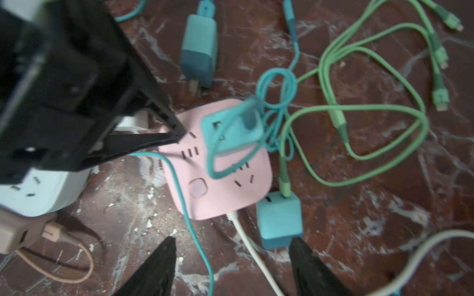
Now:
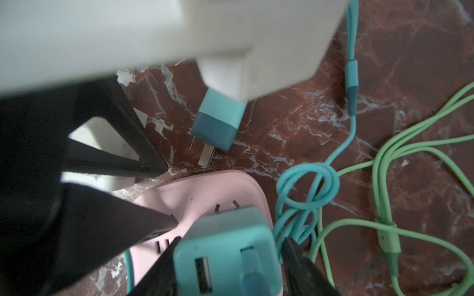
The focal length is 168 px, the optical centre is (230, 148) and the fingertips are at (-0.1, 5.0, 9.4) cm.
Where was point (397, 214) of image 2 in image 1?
[343, 102]
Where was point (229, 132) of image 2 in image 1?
[206, 59]
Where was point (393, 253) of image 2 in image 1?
[341, 125]
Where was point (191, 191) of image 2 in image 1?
[191, 117]
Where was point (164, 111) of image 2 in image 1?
[157, 70]
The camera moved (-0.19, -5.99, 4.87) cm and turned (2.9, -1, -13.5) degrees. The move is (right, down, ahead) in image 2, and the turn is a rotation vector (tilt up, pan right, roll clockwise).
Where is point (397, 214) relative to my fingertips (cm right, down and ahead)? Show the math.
In image 1: (343, 102)
Lens distortion: small, but non-square pixels can throw off triangulation
Estimated depth: about 14.1 cm
Right of the camera: about 14.1 cm
Down from the camera: about 5.2 cm
From the fingertips = (right, down, depth) - fingertips = (14.1, 5.2, 14.1) - (-0.1, 5.0, 9.4) = (14.2, 0.2, 4.7) cm
Between the fingers? no
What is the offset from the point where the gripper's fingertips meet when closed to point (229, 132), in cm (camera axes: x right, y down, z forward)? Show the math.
In image 1: (206, 59)
Lens distortion: small, but non-square pixels can throw off triangulation
Estimated depth: about 10.3 cm
Right of the camera = (x - centre x) * depth / focal length = (229 - 230) * 10.3 / 168 = -0.1 cm
Down from the camera = (y - centre y) * depth / focal length = (132 - 148) * 10.3 / 168 = -1.0 cm
From the fingertips = (right, down, depth) - fingertips = (-0.1, -1.0, 10.3) - (-0.1, 5.0, 9.4) = (0.0, -6.0, 0.9) cm
Between the fingers? no
